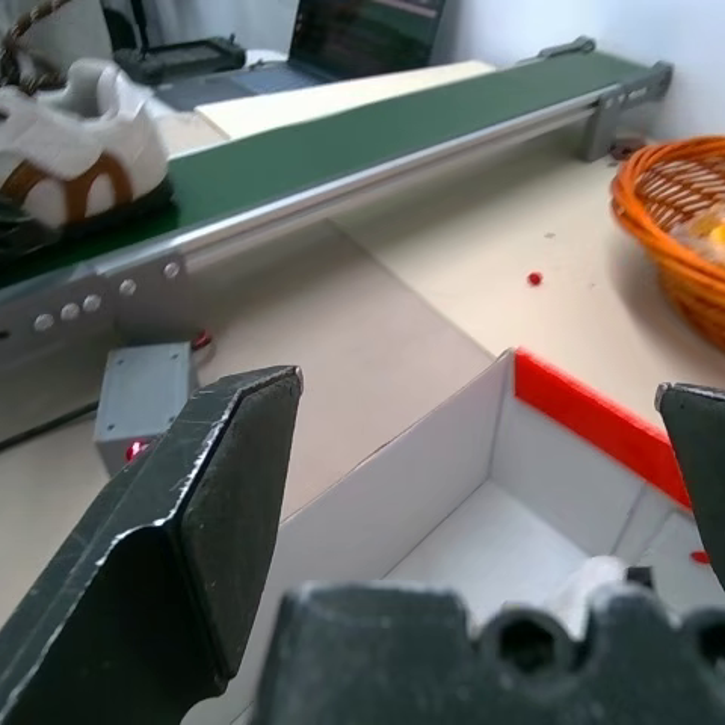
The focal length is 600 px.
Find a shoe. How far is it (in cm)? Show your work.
Pixel: (76, 154)
Endpoints: (43, 93), (82, 232)
Span in the image = √((82 − 43)² + (232 − 93)²) = 144 px
Actual span ≈ 6.8 cm
Distance from the camera = focal length × actual span ÷ span in the image = 600 × 6.8 ÷ 144 = 28.3 cm
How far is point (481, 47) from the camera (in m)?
0.804
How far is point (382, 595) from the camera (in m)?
0.049
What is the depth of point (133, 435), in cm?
24.6
